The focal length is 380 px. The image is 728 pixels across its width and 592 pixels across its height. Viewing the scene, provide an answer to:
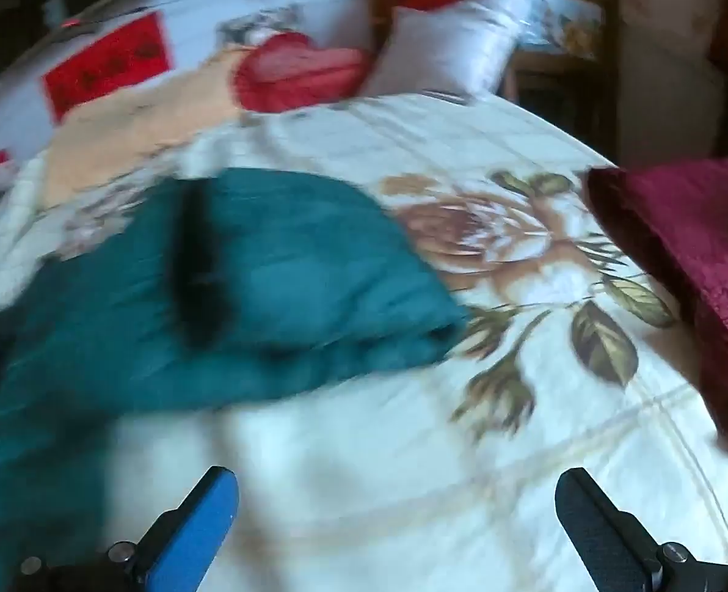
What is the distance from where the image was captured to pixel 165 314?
18.3 cm

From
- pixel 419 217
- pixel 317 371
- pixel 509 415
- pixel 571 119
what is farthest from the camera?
pixel 571 119

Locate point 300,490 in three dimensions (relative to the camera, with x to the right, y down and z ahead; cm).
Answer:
(-3.3, 9.4, 16.5)

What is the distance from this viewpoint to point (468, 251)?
0.927 ft

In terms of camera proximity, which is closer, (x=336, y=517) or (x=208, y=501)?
(x=208, y=501)

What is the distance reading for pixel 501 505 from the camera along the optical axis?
14.6cm

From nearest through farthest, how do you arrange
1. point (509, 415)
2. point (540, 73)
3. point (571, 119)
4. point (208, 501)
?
point (208, 501) < point (509, 415) < point (540, 73) < point (571, 119)

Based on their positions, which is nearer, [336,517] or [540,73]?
[336,517]

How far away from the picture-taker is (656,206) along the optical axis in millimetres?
280

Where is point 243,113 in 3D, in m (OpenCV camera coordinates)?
(-0.296, -0.456, 0.818)

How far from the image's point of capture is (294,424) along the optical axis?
0.194 m

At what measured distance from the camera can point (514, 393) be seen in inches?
7.44

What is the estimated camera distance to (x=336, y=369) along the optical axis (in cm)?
20.5

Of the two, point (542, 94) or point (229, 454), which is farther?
point (542, 94)

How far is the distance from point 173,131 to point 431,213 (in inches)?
31.69

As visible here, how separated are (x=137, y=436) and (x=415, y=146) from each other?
42.8 centimetres

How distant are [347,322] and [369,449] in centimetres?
6.5

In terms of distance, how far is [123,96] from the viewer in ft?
2.904

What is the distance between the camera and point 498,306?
23.7 centimetres

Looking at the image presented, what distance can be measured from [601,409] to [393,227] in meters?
0.168

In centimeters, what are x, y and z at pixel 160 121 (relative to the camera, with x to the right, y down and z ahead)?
(-52.9, -47.7, 80.8)

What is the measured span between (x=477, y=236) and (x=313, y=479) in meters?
0.223

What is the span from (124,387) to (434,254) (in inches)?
9.00
